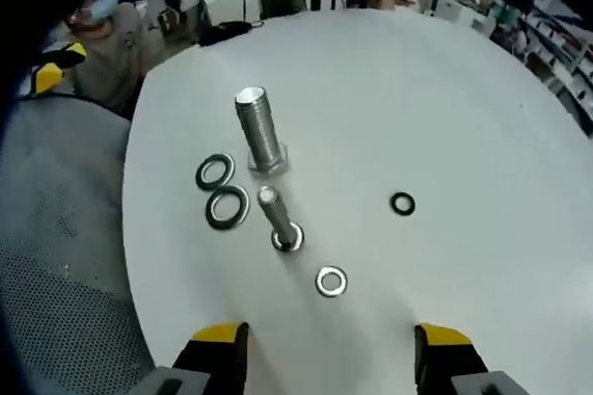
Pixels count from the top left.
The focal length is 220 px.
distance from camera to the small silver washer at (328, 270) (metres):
0.135
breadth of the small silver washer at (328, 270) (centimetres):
1.9
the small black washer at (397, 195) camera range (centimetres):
15.3
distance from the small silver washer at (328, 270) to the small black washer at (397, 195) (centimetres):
7.4
